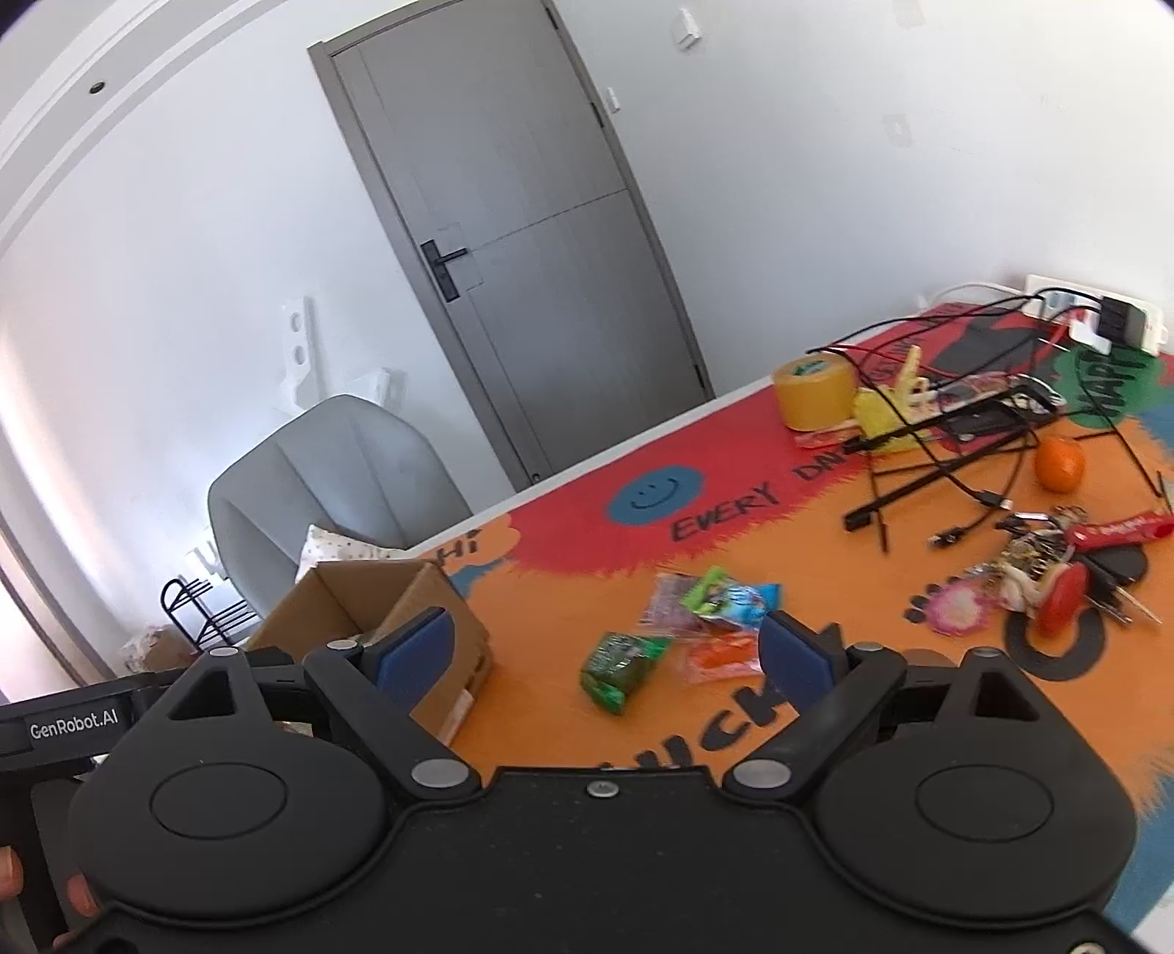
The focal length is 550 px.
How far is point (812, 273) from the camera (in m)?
1.060
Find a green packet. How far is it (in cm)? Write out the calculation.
Position in the image: (621, 665)
Edge pixels: (597, 644), (645, 680)
Size in the image = √((645 - 597)² + (680 - 644)²) = 60 px
Real size ≈ 3.6 cm
Distance from the camera = focal length × real size / size in the image = 550 × 3.6 / 60 = 33.0 cm
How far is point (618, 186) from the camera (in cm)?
179.0
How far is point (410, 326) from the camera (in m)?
1.816
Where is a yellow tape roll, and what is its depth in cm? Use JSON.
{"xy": [815, 393], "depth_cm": 47.7}
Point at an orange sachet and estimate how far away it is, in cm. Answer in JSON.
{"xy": [723, 657], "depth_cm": 29.7}
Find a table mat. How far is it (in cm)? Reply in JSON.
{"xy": [808, 580], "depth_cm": 34.4}
